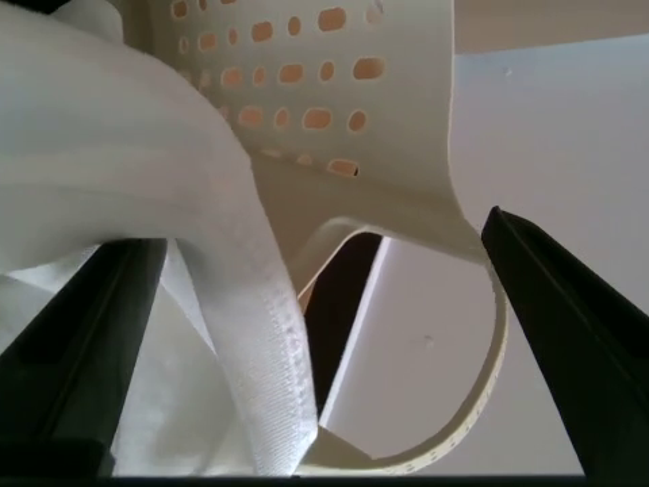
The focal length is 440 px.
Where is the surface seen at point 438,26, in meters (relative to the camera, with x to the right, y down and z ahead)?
(0.063, -0.121, 0.246)

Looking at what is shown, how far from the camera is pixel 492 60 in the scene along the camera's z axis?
25.05 inches

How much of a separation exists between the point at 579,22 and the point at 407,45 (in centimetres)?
42.8

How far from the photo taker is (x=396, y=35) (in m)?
0.262

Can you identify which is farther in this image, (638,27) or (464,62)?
(464,62)

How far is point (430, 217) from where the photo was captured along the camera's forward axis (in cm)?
23.3

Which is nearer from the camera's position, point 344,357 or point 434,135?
point 434,135

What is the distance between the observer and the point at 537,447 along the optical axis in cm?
46.6

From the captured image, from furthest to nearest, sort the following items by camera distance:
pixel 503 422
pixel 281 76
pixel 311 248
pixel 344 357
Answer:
pixel 344 357, pixel 503 422, pixel 281 76, pixel 311 248

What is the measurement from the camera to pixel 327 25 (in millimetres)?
286

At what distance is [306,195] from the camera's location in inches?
10.52

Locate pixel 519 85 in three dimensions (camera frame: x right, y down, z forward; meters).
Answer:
(0.260, -0.211, 0.601)

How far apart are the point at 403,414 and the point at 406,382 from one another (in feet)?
0.129

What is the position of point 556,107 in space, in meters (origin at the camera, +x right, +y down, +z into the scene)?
(0.288, -0.170, 0.563)

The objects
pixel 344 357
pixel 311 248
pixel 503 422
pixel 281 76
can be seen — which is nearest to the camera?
pixel 311 248

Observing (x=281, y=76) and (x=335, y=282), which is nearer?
(x=281, y=76)

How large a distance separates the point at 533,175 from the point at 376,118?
36.4cm

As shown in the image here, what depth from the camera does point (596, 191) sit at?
50.9 centimetres

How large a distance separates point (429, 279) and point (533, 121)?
0.241 m

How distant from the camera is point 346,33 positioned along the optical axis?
0.279 metres

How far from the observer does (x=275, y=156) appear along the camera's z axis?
30.5 cm

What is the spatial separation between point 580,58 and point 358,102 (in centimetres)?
43.7
